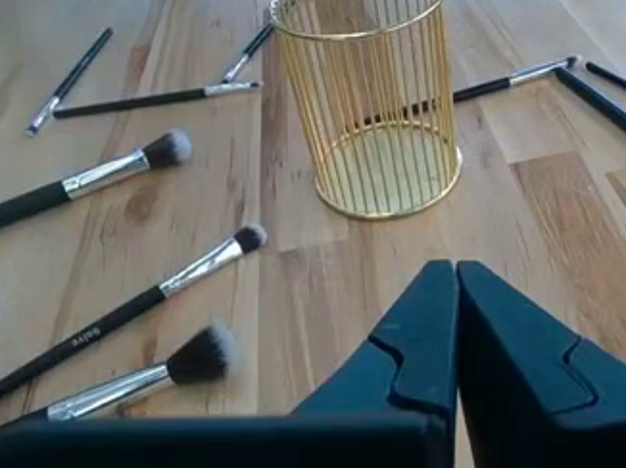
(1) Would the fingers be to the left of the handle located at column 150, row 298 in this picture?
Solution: No.
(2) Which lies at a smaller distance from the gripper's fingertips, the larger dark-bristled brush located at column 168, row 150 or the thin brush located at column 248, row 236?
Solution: thin brush
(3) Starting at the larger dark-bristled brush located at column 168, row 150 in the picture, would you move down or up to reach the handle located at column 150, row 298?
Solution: down
